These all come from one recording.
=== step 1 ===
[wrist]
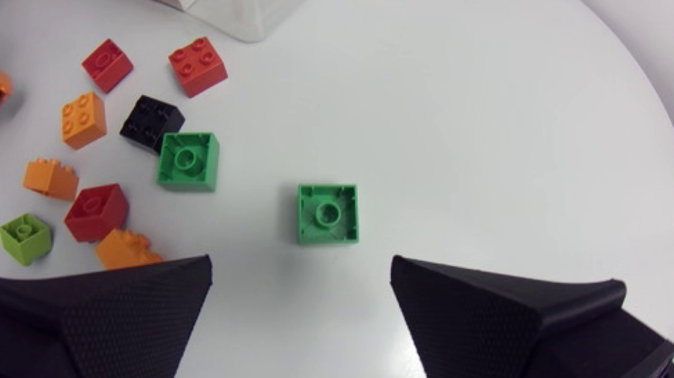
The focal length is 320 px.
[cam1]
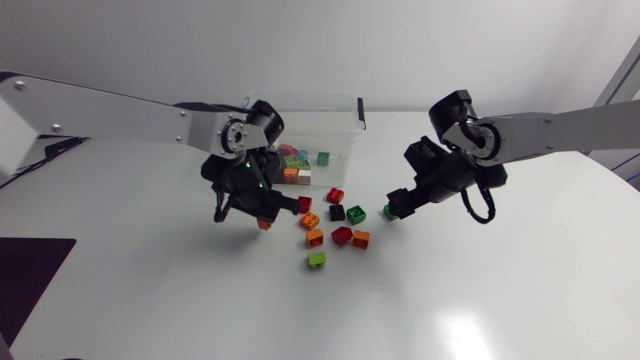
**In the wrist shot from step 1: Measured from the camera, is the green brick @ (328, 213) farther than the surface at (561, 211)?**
no

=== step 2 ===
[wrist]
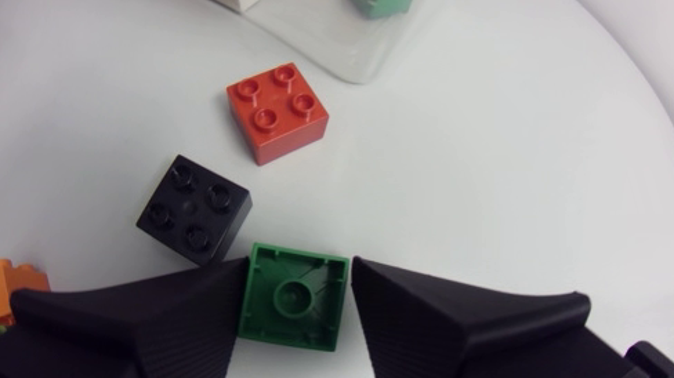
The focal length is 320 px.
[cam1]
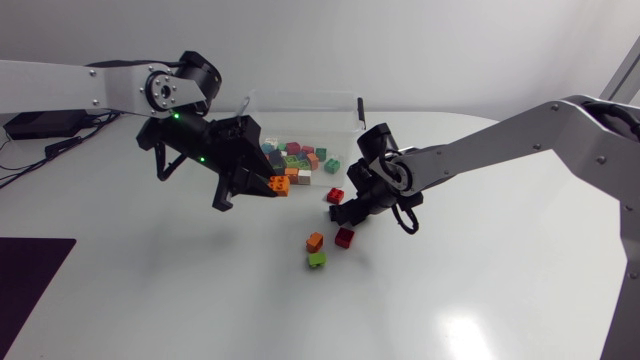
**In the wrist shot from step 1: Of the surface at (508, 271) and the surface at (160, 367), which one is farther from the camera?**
the surface at (508, 271)

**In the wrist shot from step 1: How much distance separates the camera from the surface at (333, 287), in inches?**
6.9 inches

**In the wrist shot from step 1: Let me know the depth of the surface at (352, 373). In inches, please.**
6.5 inches

